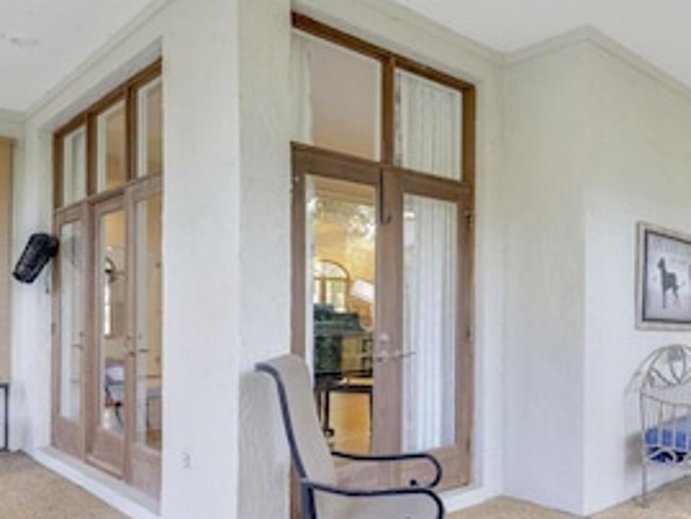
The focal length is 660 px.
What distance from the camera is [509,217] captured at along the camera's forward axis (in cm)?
449

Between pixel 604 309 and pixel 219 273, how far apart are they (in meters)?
2.48

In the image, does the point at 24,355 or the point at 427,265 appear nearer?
the point at 427,265

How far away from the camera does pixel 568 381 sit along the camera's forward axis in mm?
4026

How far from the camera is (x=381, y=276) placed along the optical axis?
3834 millimetres

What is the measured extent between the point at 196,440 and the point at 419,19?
2737 millimetres

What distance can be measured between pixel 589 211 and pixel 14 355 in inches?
190

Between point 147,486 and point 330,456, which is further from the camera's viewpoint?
point 147,486

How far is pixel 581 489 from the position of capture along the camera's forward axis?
3.88 metres

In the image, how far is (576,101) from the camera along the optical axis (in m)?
4.17

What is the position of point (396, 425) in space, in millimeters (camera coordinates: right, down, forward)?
(309, 1008, 3839)

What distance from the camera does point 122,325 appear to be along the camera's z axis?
448 centimetres

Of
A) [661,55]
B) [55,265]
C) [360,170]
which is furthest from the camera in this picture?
[55,265]

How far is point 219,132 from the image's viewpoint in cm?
326

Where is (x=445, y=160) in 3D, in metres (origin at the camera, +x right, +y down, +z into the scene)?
(0.66, -0.62, 4.34)

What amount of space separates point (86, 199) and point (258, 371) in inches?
105

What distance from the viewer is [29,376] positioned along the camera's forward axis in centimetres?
560

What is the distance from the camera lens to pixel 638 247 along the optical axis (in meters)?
4.45

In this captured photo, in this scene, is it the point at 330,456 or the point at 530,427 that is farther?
the point at 530,427

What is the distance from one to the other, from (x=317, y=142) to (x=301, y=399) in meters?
1.64

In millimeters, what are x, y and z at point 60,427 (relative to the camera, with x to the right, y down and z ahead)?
(-2319, 1396, 5269)

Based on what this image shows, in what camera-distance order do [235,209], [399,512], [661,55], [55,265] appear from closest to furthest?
[399,512], [235,209], [661,55], [55,265]

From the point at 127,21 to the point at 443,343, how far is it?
2.76 m
